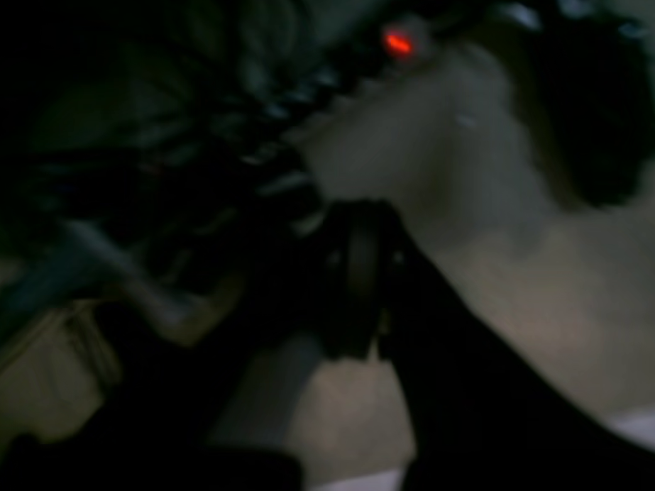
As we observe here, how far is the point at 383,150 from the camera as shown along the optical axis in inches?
24.96

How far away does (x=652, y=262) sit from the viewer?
67.2 centimetres

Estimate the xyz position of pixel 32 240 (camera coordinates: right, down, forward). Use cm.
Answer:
(-57.0, -0.9, 78.2)

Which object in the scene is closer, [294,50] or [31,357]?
[294,50]

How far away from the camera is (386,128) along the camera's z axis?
61.7 cm

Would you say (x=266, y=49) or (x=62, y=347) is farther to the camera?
(x=62, y=347)

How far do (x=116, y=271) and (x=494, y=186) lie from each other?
72.1cm

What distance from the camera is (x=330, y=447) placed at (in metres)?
0.97

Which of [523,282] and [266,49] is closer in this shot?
[266,49]

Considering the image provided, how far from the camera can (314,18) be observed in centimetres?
55.1

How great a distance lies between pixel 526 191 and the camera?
638 millimetres

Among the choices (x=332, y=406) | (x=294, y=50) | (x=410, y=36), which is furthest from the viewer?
(x=332, y=406)

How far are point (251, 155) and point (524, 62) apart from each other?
41.9 centimetres

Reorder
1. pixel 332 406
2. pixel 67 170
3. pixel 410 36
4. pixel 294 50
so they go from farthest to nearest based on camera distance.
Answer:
1. pixel 332 406
2. pixel 67 170
3. pixel 294 50
4. pixel 410 36

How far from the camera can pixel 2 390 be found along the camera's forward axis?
3.483ft

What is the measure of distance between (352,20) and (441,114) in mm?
188

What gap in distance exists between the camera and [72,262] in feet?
2.25

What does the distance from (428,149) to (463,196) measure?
107 millimetres

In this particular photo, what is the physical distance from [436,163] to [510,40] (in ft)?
0.66

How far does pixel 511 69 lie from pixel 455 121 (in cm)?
10.4

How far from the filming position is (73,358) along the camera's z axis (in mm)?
974

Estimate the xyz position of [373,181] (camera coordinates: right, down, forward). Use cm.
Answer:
(8.1, -10.9, 66.2)

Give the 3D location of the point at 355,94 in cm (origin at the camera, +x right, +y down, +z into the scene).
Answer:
(3.9, -19.9, 50.8)
